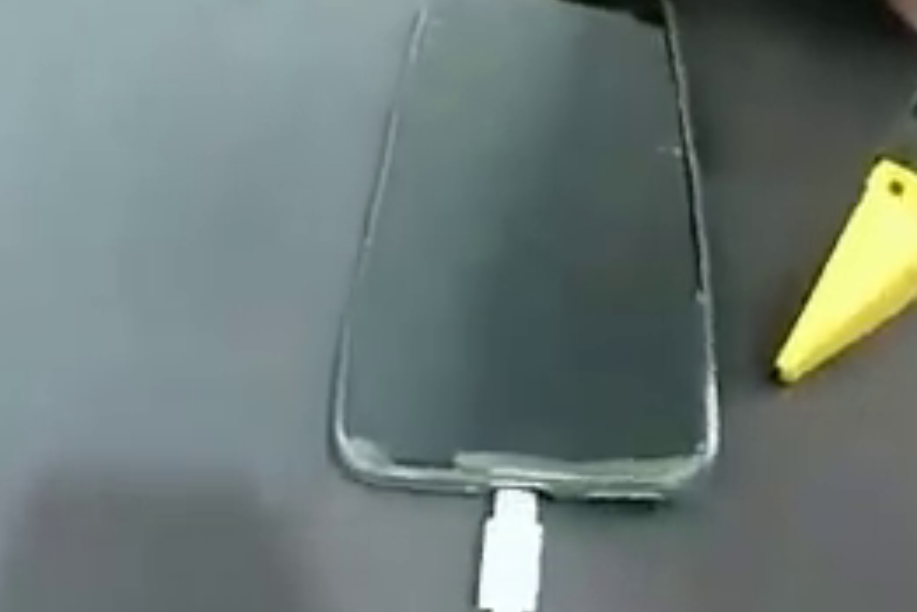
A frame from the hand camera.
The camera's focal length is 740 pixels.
Give me the width of the phone at x=530, y=236, please. 79 millimeters.
